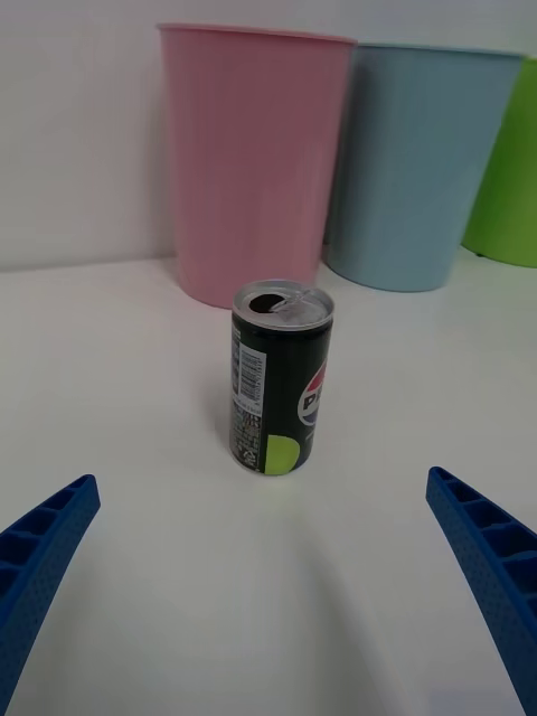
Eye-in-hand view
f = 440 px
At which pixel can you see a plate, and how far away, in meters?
Not in frame
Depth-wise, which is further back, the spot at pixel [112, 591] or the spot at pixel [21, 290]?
The spot at pixel [21, 290]
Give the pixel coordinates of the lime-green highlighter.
No lime-green highlighter in view
